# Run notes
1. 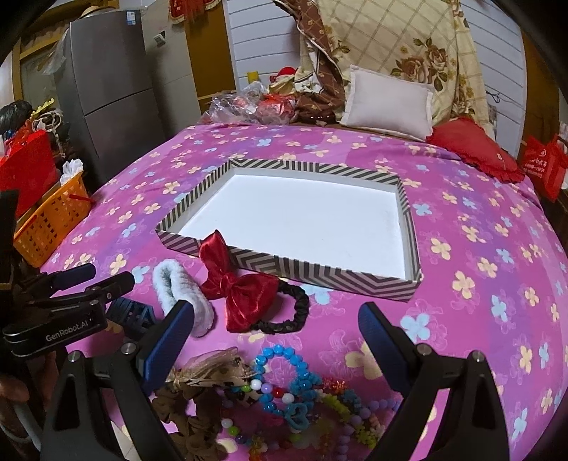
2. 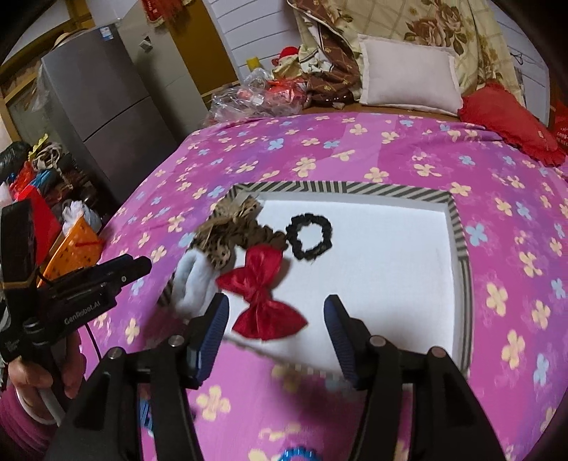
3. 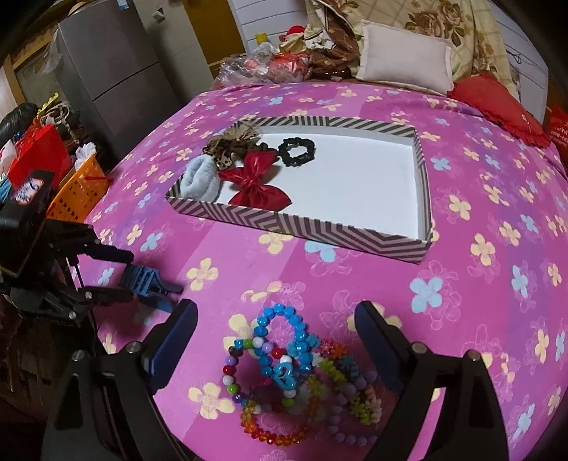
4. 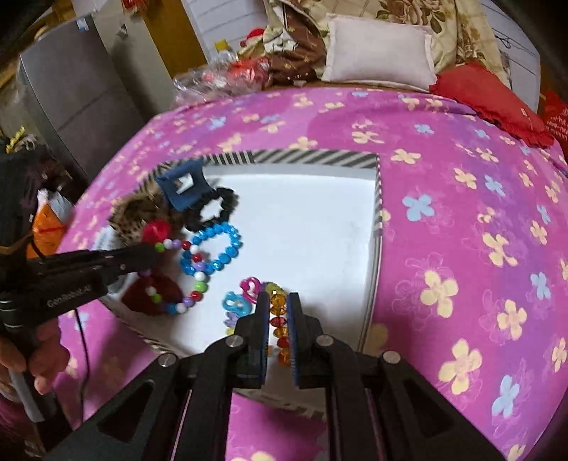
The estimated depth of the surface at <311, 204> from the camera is 215 mm.
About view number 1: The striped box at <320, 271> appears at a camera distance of 203 mm.
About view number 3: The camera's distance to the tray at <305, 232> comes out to 212 mm.
